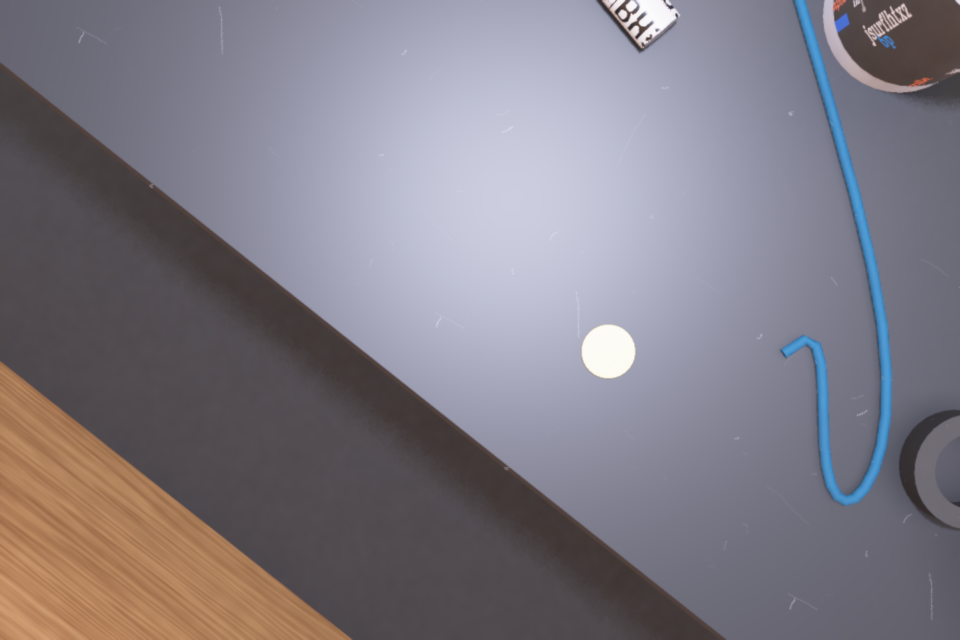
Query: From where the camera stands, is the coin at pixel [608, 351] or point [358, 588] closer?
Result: The coin at pixel [608, 351].
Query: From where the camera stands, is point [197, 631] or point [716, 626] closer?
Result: Point [716, 626].
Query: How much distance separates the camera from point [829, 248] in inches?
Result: 20.7 inches.
